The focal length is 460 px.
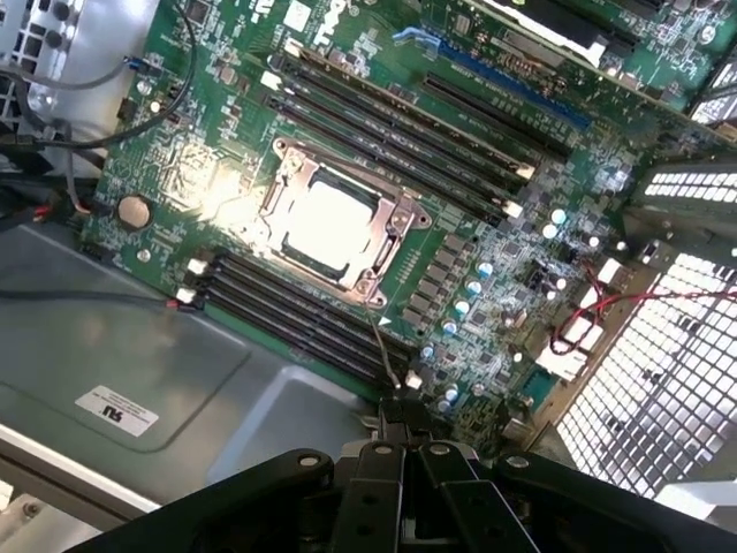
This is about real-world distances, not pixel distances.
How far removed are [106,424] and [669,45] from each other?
0.325 m

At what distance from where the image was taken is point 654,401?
19.0cm

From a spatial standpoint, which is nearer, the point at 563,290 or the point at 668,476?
the point at 668,476

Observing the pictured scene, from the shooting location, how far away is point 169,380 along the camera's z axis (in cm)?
22.6

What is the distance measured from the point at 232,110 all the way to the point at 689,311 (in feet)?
0.849

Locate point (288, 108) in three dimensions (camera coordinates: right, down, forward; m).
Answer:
(-0.045, -0.098, 0.257)

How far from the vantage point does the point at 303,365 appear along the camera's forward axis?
29.8cm

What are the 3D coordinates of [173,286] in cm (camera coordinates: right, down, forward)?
(-12.8, 0.3, 29.7)

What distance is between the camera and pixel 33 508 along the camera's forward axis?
1.103 feet

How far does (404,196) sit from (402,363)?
0.103m

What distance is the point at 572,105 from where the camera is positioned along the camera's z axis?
226 millimetres

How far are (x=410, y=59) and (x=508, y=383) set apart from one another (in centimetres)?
20.2

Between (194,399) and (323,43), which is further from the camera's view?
(323,43)

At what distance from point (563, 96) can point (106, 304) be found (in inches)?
10.59

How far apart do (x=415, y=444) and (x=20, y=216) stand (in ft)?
0.799

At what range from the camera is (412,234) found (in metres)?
0.272

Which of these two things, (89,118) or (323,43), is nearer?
(323,43)

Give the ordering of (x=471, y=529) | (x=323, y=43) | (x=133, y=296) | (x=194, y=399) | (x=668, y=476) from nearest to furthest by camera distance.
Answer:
1. (x=471, y=529)
2. (x=668, y=476)
3. (x=194, y=399)
4. (x=323, y=43)
5. (x=133, y=296)

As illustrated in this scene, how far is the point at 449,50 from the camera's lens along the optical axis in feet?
0.776

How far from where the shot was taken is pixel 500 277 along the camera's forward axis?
0.272 meters

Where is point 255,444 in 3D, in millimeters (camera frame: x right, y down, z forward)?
(-54, 78, 217)

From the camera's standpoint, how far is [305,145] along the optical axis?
10.38 inches

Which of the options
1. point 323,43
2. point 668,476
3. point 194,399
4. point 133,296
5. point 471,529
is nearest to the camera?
point 471,529
